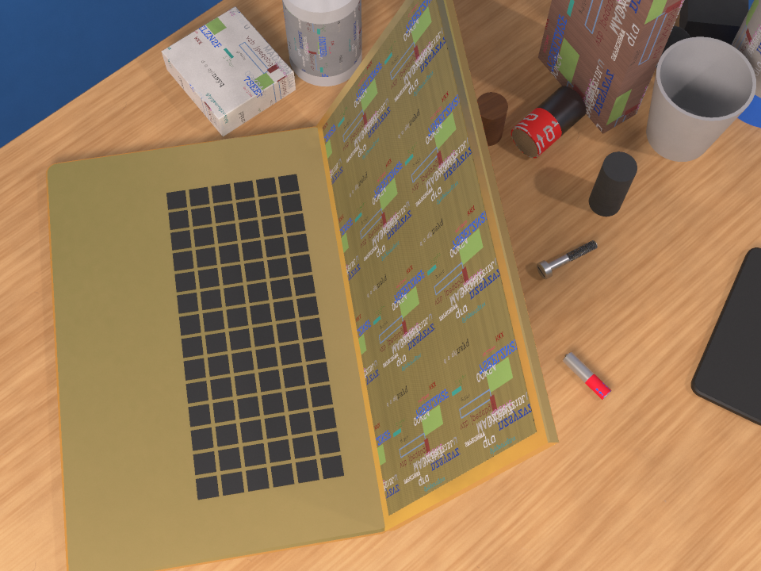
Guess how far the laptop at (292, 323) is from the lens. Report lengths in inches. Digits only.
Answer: 33.7
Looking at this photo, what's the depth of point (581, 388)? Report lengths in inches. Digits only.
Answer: 33.4
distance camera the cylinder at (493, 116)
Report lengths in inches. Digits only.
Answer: 35.3
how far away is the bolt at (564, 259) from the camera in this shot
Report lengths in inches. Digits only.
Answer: 34.7
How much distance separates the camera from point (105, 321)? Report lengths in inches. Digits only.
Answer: 33.7
